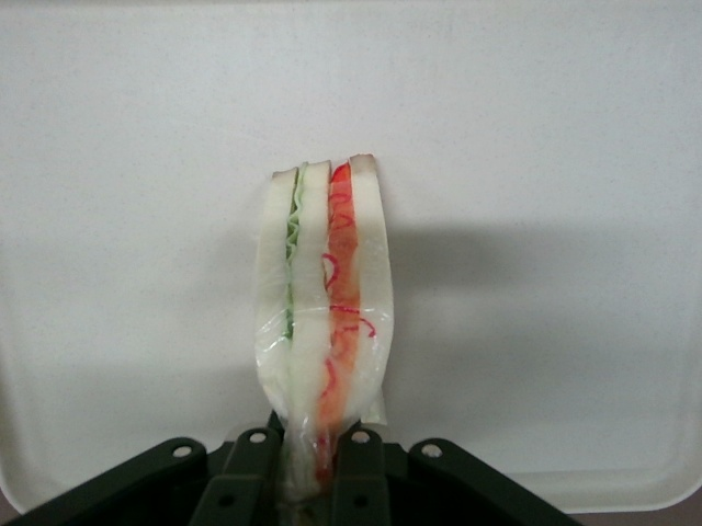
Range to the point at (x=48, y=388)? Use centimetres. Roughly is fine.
22 cm
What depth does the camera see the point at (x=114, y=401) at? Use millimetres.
224 mm
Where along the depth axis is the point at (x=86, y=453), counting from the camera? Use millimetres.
231 mm
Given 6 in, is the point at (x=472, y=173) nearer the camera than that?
no
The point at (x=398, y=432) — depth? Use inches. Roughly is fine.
9 in
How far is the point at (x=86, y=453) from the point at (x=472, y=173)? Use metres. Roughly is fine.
0.25 m
